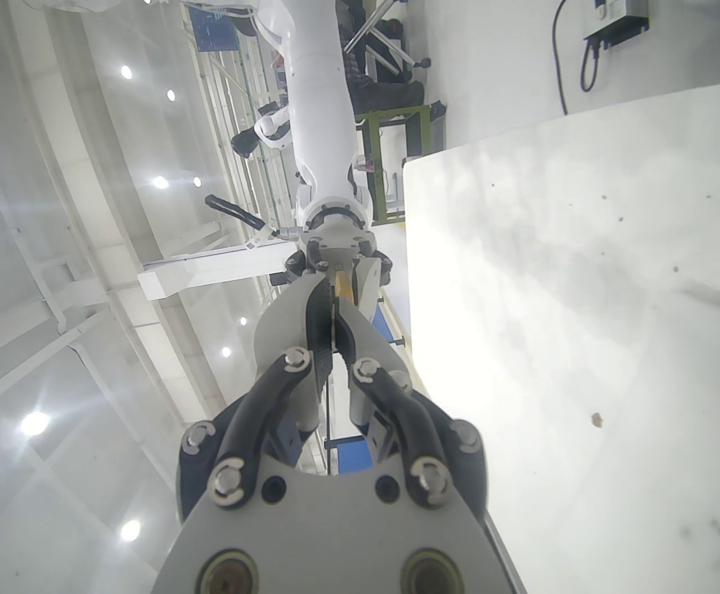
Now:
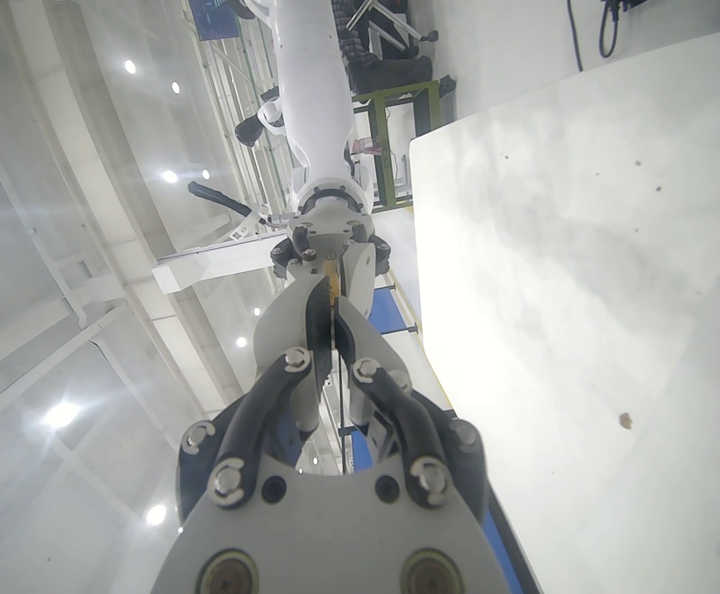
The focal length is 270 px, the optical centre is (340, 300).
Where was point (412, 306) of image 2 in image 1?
[400, 320]
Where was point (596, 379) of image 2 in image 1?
[571, 384]
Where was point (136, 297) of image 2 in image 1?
[119, 303]
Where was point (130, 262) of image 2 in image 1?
[115, 266]
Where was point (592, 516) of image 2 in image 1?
[571, 512]
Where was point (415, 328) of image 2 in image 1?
[402, 341]
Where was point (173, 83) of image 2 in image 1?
[169, 91]
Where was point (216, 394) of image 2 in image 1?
[197, 404]
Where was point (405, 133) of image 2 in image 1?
[397, 152]
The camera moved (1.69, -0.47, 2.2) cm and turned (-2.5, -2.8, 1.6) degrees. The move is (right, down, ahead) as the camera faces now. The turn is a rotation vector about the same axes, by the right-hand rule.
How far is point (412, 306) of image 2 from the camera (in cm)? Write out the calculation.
Same point in image 1: (400, 320)
Lens distortion: small
Without the rotation = (400, 320) rotated by (2.5, 2.8, -1.6) degrees = (414, 306)
Parallax in x = 414 − 412 = 2 px, too small to triangulate
Estimated depth ≈ 385.9 cm
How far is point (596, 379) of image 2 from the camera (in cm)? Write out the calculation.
Same point in image 1: (571, 384)
Lens distortion: too large to triangulate
Estimated depth ≈ 21.2 cm
